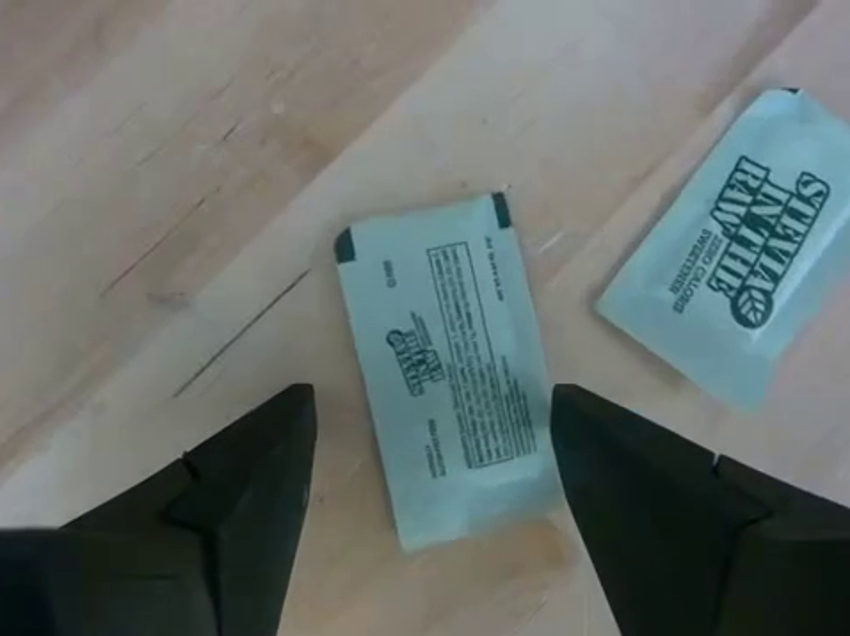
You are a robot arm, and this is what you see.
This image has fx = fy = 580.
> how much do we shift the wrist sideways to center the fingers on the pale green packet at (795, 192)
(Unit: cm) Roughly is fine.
right by 7
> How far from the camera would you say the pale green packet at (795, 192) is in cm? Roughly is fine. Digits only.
12
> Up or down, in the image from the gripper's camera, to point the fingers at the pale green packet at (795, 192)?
up
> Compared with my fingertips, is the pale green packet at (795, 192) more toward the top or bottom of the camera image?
top
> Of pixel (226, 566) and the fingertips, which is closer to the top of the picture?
the fingertips
